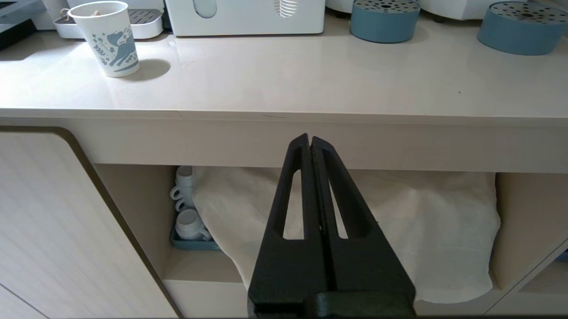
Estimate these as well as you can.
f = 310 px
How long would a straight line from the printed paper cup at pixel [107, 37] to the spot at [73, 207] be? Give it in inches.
approximately 11.7 in
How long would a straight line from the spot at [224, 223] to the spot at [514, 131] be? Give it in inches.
approximately 22.2 in
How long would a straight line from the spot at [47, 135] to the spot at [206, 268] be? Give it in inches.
approximately 18.4 in
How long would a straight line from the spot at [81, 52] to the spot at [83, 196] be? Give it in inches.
approximately 9.6 in
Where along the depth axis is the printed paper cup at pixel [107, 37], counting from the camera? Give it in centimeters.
approximately 41.2 cm
